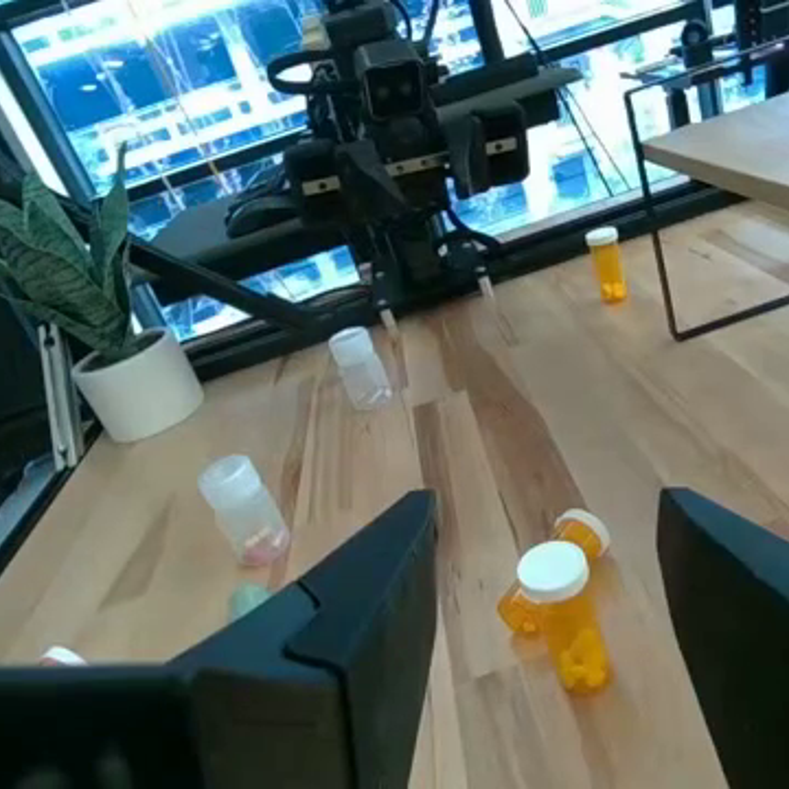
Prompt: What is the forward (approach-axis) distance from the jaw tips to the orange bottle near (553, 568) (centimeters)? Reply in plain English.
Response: Close to 13.1cm.

